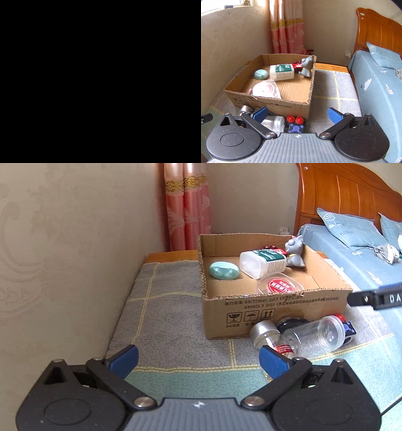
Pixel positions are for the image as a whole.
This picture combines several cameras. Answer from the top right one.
| viewer distance to the teal oval case @ [261, 74] | 331 mm |
| camera range to the red label @ [297, 66] | 356 mm |
| the open cardboard box @ [279, 106] depth estimate | 202 mm |
